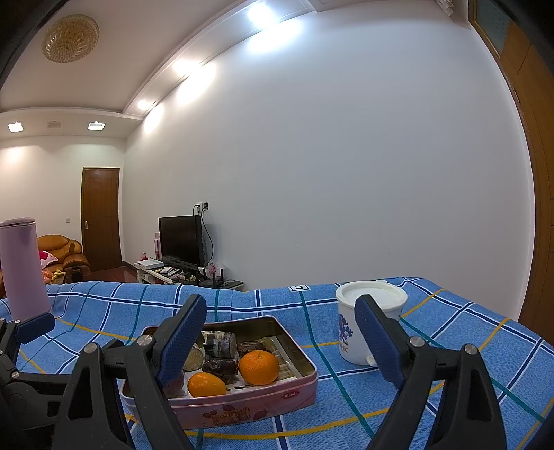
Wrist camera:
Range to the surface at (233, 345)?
~26.7 centimetres
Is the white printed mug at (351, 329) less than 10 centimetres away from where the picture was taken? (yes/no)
no
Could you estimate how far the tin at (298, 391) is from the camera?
~16.9 centimetres
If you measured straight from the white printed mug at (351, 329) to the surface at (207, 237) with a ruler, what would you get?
~177.8 centimetres
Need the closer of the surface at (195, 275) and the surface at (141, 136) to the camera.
the surface at (195, 275)
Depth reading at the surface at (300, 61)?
~121.1 centimetres
